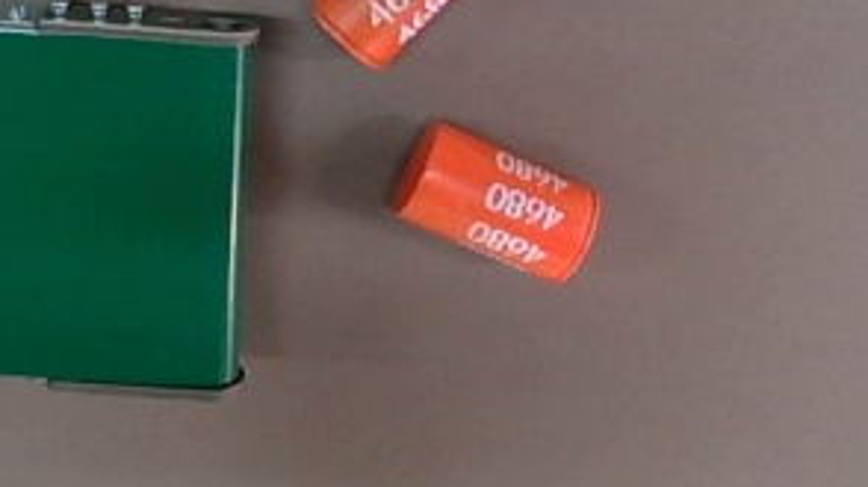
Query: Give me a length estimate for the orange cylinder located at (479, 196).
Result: 86 millimetres
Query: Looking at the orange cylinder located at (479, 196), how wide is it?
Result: 45 millimetres
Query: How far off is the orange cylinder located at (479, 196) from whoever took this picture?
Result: 493 millimetres
